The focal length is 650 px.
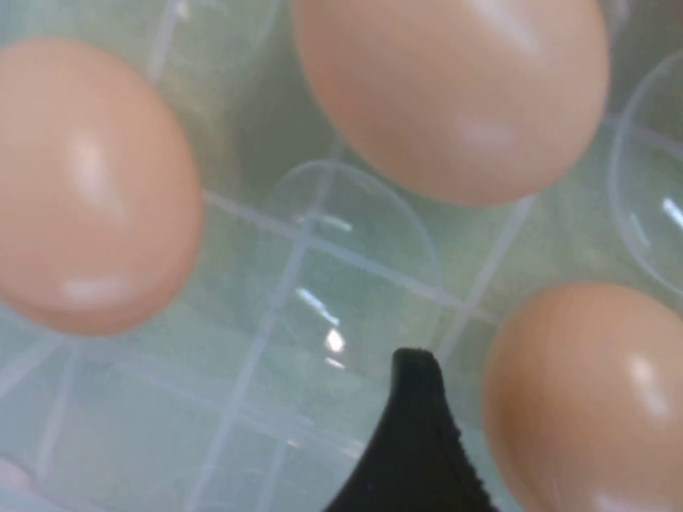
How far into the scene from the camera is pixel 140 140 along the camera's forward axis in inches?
4.40

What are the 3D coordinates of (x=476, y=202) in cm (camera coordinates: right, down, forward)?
(2.2, -1.0, 10.8)

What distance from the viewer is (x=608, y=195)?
5.40 inches

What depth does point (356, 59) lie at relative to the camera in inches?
3.70

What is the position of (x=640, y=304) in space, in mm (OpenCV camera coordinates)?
(53, 8, 117)

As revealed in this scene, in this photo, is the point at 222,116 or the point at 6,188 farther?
the point at 222,116

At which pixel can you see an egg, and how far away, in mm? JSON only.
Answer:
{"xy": [587, 395], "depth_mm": 109}

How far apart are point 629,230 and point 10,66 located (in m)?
0.12

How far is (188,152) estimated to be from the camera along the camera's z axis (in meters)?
0.12

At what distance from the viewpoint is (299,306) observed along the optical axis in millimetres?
153

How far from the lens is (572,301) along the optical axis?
0.383 ft

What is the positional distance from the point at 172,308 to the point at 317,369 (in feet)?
0.12

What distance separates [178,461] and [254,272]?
0.06m

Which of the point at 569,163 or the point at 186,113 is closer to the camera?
the point at 569,163

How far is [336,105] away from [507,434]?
0.07 m

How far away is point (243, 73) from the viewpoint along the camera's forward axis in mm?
138

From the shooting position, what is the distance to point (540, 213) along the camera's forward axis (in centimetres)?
14.0

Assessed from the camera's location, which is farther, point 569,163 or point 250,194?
point 250,194

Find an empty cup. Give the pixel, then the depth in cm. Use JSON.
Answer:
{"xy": [331, 267], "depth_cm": 15.0}
